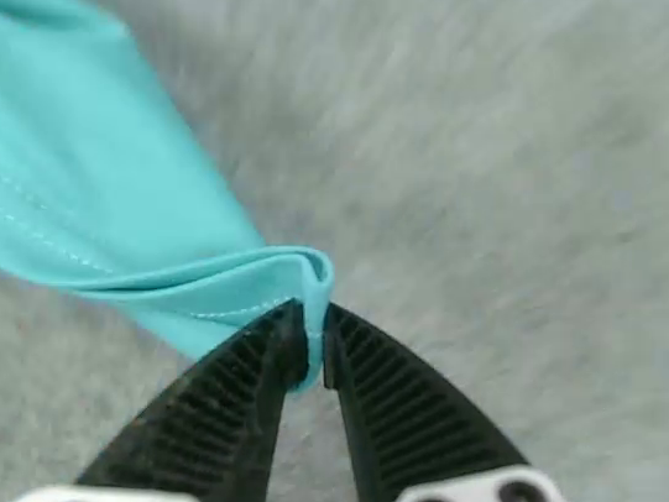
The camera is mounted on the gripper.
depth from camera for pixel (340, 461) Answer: 9.3 inches.
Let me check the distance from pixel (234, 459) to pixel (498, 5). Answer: 7.4 inches.
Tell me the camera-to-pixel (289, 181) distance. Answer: 8.0 inches.
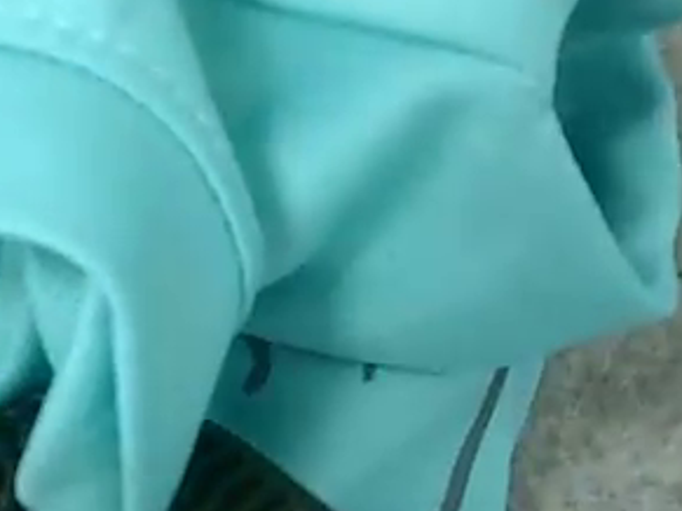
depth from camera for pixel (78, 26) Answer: 3.9 inches.
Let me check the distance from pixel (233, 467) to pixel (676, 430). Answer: 3.1 inches.
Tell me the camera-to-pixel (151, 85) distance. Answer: 4.0 inches.
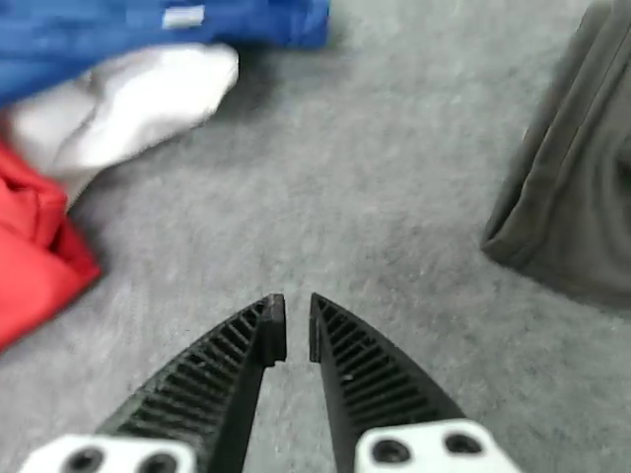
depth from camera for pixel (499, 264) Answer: 7.8 inches.
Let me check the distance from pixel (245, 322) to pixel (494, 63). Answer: 7.1 inches.
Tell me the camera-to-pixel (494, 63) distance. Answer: 8.6 inches.
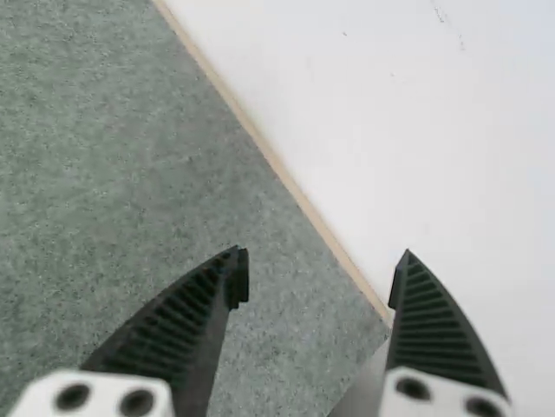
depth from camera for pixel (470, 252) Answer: 13.0 inches.
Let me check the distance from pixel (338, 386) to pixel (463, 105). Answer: 10.6 inches.
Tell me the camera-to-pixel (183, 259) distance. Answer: 13.8 inches.
